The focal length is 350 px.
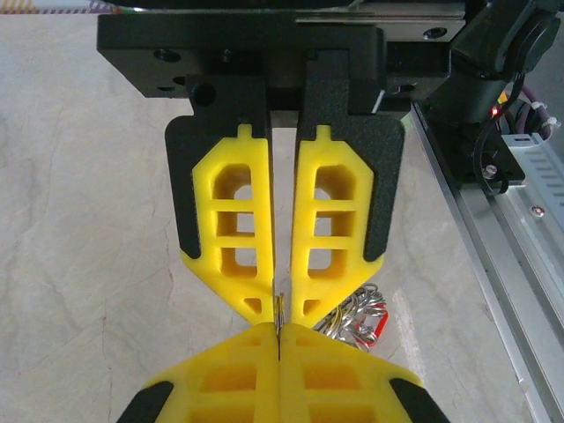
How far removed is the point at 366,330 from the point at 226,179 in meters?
0.182

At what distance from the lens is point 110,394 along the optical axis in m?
0.218

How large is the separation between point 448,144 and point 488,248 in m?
0.112

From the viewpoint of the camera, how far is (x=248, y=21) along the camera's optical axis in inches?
3.22

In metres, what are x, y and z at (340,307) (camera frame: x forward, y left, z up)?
(0.240, -0.044, -0.066)

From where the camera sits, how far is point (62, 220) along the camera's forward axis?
11.71 inches

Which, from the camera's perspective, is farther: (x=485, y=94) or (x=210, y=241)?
(x=485, y=94)

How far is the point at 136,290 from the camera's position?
10.22 inches

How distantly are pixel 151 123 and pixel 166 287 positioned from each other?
0.197 metres

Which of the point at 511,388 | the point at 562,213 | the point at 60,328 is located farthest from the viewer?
the point at 562,213

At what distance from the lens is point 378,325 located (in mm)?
240

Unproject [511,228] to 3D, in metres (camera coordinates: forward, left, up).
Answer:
(0.294, -0.201, -0.014)

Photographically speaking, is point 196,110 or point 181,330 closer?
point 196,110

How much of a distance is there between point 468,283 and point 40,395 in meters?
0.307

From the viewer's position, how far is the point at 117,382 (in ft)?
0.727

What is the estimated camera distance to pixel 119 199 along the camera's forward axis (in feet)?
1.020

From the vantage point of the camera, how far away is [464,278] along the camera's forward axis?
0.871ft
